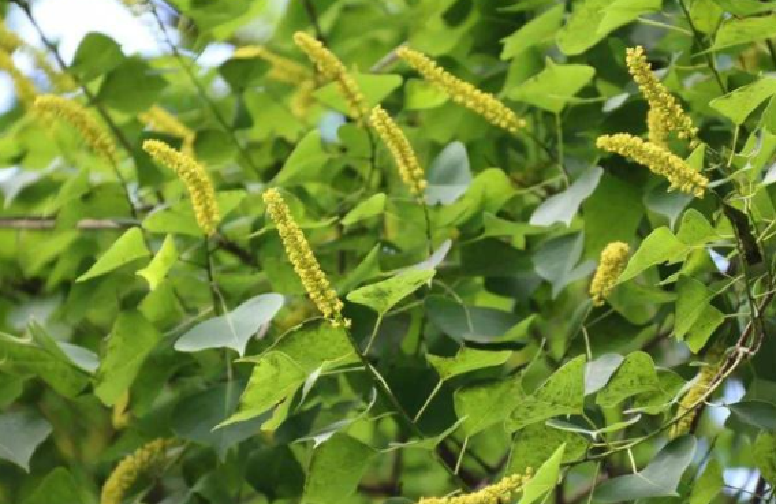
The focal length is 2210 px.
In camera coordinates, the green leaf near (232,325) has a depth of 102.8 centimetres.
